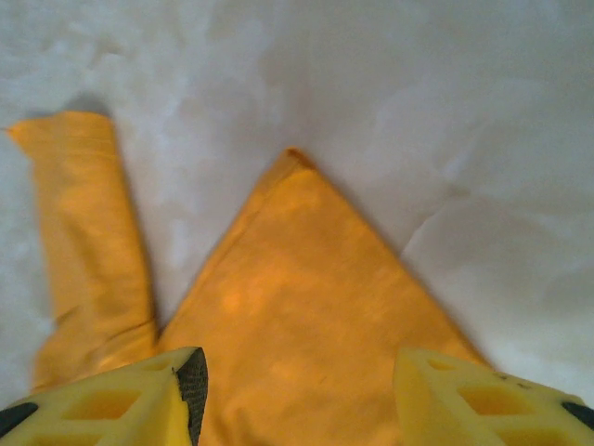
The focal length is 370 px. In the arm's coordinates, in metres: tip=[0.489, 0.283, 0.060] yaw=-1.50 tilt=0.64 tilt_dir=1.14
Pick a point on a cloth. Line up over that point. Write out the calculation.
Cloth: at (302, 307)
Where the gripper would land: (364, 311)
Offset right in the picture ≈ -0.026 m
Offset up in the picture ≈ -0.004 m
Picture right, in the arm's axes = (cos(yaw), sin(yaw)) = (cos(-1.50), sin(-1.50)) = (0.071, -0.997)
Picture up, in the arm's axes = (-sin(yaw), cos(yaw)) = (0.997, 0.071)
Move = offset right × picture right + offset up × picture up = -0.026 × (0.071, -0.997) + (-0.004) × (0.997, 0.071) = (-0.006, 0.026) m
New position = tip + move = (0.489, 0.283) + (-0.006, 0.026) = (0.483, 0.309) m
Length of the move = √((-0.006)² + 0.026²) = 0.027 m
Lined up before the move (within 0.02 m)? 0.027 ≥ 0.02, so no
